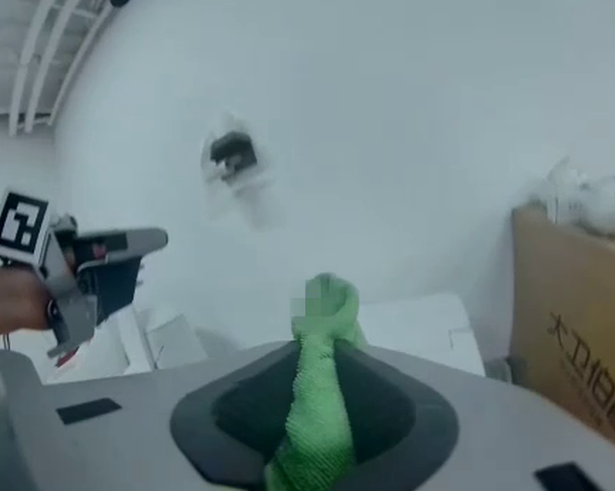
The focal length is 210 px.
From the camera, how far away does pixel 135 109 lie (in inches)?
35.54

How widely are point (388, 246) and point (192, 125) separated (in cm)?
92.0

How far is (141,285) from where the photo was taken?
4.334 feet

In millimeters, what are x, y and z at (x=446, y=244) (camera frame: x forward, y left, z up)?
(596, -430, -1)

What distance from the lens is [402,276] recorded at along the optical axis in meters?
0.673

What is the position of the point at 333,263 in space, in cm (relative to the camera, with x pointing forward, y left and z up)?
(74.5, -8.9, -6.2)

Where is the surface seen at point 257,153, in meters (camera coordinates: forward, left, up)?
(0.722, 0.179, 0.326)

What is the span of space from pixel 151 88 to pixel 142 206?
650 millimetres

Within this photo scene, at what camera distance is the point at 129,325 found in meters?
0.723

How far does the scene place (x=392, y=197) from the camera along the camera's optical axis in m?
0.613

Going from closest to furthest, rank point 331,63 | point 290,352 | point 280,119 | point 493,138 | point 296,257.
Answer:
point 290,352 < point 493,138 < point 331,63 < point 280,119 < point 296,257

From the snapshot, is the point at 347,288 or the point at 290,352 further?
the point at 347,288

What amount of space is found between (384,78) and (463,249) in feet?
1.874

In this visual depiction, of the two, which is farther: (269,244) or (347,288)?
(269,244)

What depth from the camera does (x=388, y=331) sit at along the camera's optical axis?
49.6 cm

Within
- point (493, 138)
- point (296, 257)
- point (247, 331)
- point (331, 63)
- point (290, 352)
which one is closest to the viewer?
point (290, 352)

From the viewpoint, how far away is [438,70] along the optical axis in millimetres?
444

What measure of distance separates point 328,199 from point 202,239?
2.046 feet

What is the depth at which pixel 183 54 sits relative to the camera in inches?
27.42

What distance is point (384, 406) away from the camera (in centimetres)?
6.7

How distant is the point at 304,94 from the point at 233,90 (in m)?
0.296

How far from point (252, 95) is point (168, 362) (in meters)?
1.045

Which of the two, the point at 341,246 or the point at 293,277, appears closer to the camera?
the point at 341,246
